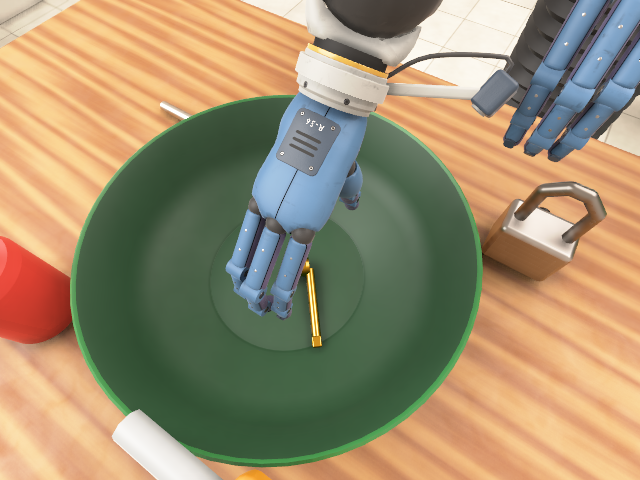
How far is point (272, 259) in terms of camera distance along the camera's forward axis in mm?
272

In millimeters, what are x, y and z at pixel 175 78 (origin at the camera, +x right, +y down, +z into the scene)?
(-279, -312, 699)

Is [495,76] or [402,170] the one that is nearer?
[495,76]

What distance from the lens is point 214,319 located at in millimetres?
464

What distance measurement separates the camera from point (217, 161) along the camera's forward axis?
52.9cm

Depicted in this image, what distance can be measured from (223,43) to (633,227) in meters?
0.80

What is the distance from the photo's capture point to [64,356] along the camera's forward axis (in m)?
0.46

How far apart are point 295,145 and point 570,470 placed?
454 millimetres

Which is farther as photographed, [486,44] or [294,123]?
[486,44]

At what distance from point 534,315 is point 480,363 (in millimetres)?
103

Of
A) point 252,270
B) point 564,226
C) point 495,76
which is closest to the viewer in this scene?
point 495,76

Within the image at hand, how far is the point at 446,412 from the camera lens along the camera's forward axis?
423mm

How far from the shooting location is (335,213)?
1.763 feet

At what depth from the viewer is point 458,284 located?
0.40 meters

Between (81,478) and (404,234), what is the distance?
471mm

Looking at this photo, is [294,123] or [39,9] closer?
[294,123]

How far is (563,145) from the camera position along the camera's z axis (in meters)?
0.26

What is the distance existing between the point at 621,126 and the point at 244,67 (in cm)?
184.9

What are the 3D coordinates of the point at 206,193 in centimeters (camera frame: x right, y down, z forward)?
(-16.6, -6.8, 52.8)

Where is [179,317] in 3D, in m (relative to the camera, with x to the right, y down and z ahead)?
(-0.175, 0.096, 0.450)

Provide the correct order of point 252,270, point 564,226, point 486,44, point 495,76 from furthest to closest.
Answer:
point 486,44 > point 564,226 > point 252,270 > point 495,76

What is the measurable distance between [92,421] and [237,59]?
2.151 feet

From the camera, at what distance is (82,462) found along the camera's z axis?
15.78 inches
